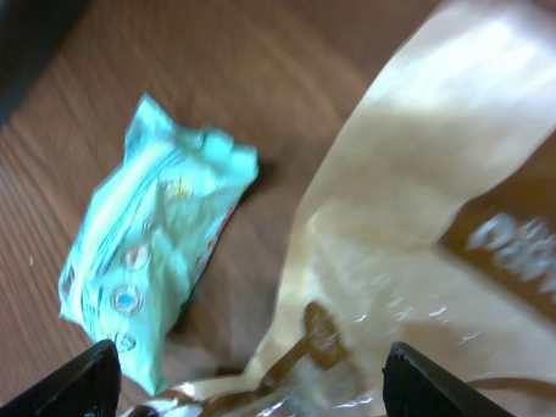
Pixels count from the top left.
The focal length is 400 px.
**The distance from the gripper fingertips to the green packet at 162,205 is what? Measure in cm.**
About 7.8 centimetres

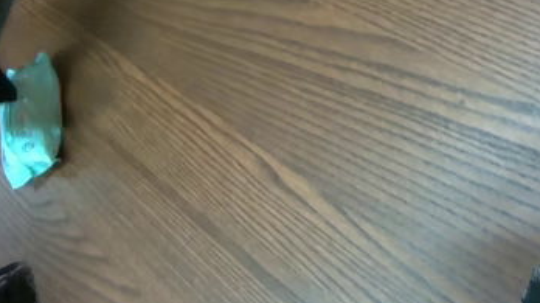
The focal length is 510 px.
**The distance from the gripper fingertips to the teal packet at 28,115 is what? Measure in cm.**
About 44.0 centimetres

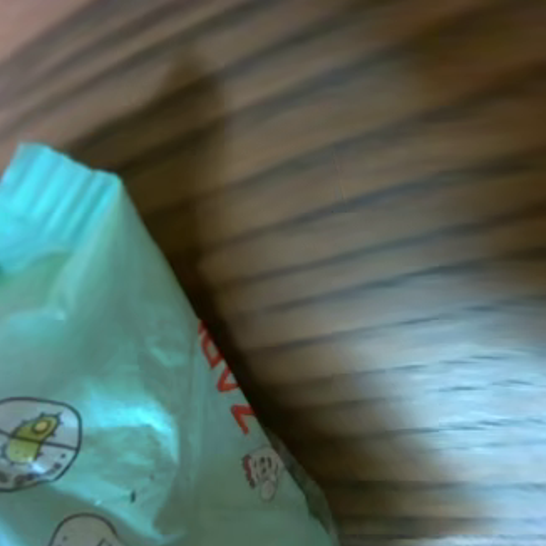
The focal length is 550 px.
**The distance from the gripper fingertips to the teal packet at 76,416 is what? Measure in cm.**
About 4.5 centimetres

